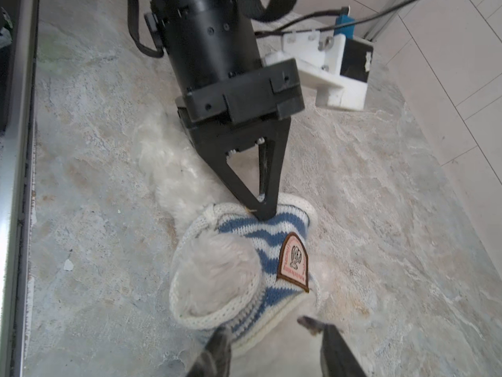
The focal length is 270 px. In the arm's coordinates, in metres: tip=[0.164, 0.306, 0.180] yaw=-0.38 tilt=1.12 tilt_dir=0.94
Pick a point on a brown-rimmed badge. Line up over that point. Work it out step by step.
Brown-rimmed badge: at (293, 256)
Going straight down, the gripper lands at: (170, 365)
Gap right in the picture ≈ 0.054 m
Gap up in the picture ≈ 0.058 m
Picture right, in the arm's axes = (cos(yaw), sin(yaw)) = (cos(-0.38), sin(-0.38)) = (0.929, -0.371)
Picture up, in the arm's axes = (-sin(yaw), cos(yaw)) = (0.371, 0.929)
Move = gap right × picture right + gap up × picture up = 0.054 × (0.929, -0.371) + 0.058 × (0.371, 0.929) = (0.072, 0.034) m
New position = tip + move = (0.164, 0.306) + (0.072, 0.034) = (0.236, 0.340) m
Length of the move = √(0.072² + 0.034²) = 0.080 m
Lined up before the move (within 0.02 m)? 0.080 ≥ 0.02, so no
